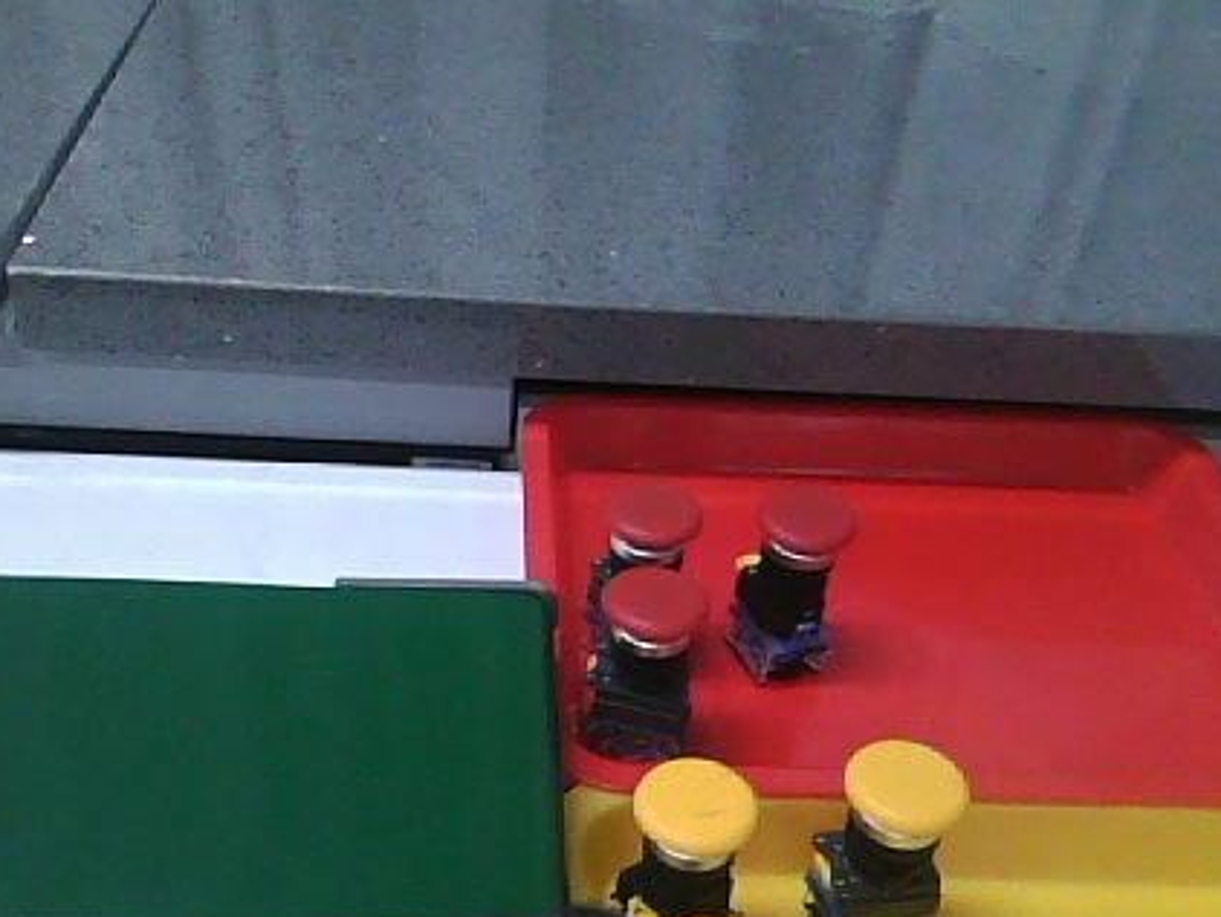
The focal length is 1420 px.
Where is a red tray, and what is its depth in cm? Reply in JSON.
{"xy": [1066, 606], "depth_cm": 62.5}
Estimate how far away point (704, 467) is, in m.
0.68
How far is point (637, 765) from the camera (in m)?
0.52
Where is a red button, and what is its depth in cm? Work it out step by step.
Position in the image: (652, 606)
Endpoints: (603, 607), (704, 607)
Span in the image = 704 - 603 = 101 px
True span ≈ 3.5 cm
Distance from the camera = focal length · true span / span in the image = 1420 · 3.5 / 101 = 49.2 cm
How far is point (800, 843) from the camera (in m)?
0.50
